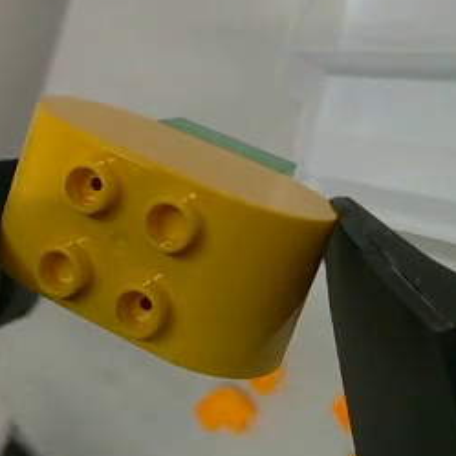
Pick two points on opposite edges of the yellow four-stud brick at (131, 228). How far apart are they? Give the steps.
Actual span ~ 5.5 cm
Opposite edges: (14, 181), (304, 298)
Span in the image = sqrt((304 - 14)**2 + (298 - 181)**2) = 313 px
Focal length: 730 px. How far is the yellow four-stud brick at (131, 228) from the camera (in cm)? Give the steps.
Depth = focal length * actual span / span in the image = 730 * 5.5 / 313 = 12.8 cm
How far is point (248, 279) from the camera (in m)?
0.117
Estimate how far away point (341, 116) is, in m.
0.393
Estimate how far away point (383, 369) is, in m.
0.100
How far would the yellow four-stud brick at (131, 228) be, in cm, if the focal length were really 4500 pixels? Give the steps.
Depth = focal length * actual span / span in the image = 4500 * 5.5 / 313 = 79.1 cm
